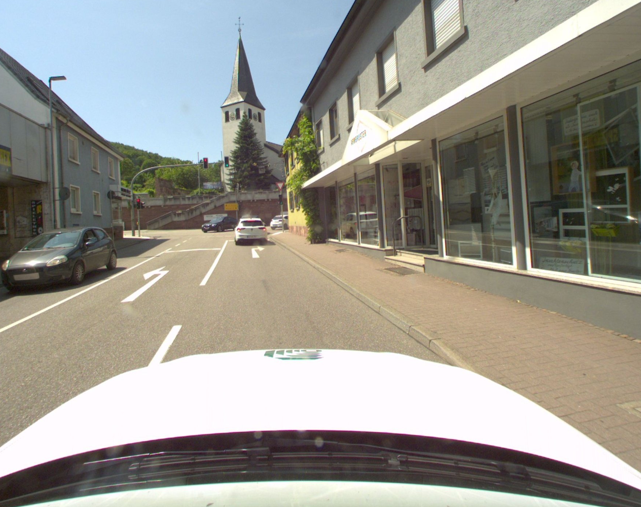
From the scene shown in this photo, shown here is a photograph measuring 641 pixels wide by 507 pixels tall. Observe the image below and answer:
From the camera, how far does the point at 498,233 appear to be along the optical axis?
692 cm

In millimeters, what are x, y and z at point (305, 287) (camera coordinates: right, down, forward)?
(-364, 694, 7601)

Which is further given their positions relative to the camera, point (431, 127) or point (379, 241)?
point (379, 241)

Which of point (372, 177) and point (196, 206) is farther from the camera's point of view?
point (196, 206)

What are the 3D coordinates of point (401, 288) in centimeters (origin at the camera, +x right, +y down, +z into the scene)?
(143, 60, 672)

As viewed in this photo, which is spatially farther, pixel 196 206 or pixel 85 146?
pixel 196 206

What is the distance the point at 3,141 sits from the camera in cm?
1169

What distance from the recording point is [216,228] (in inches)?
1364

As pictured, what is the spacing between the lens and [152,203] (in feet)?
169

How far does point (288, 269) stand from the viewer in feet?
33.5

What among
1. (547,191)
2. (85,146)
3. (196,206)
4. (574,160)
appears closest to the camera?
(574,160)

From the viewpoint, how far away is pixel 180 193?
64575 mm

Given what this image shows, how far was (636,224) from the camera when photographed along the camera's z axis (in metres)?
4.06

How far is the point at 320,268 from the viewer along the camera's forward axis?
9.86m

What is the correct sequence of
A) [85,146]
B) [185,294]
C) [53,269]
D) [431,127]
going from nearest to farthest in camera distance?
1. [431,127]
2. [185,294]
3. [53,269]
4. [85,146]

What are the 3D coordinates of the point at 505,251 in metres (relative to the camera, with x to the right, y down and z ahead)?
(3.01, -0.06, 6.17)

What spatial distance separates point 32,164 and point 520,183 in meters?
17.3

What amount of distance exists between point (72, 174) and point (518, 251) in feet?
66.5

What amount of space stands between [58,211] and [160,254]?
574 cm

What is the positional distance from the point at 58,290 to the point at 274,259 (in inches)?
245

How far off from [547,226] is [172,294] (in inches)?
259

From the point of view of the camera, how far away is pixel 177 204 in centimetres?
5261

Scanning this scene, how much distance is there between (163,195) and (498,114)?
2349 inches
